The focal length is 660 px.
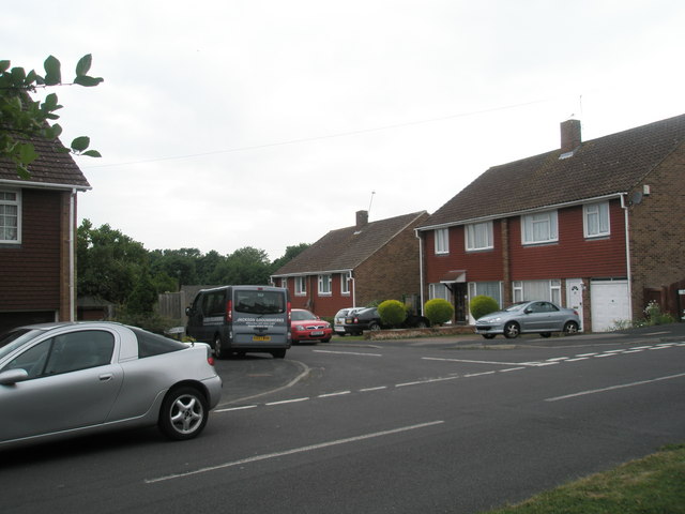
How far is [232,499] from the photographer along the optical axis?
552cm

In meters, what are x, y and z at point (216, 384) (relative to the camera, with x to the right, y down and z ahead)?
(-1.60, 1.62, 8.37)

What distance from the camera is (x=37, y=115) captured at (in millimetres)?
6078

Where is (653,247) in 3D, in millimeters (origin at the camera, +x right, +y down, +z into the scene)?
(12249, -358, 25984)

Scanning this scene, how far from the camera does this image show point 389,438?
7.66 metres

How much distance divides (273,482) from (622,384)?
7.35 meters

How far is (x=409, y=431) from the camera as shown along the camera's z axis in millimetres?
8023

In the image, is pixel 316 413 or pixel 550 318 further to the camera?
pixel 550 318

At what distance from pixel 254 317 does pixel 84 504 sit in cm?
1288

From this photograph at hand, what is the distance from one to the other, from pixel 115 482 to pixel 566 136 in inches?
1224

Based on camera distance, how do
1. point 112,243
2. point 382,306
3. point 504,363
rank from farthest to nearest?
point 112,243, point 382,306, point 504,363

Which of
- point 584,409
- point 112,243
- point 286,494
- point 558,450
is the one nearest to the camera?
point 286,494

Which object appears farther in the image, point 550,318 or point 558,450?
point 550,318

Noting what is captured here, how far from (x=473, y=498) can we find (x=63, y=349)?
15.2 ft

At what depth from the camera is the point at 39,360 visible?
705 cm

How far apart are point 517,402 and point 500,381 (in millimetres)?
2352

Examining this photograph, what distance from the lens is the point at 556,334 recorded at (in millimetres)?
25859

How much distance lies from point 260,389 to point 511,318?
14.6 m

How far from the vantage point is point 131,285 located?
6331 centimetres

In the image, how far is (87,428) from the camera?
7184 millimetres

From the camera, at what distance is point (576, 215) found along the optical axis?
28.4 m

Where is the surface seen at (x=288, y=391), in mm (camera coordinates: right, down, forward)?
(-999, 2483, 12195)
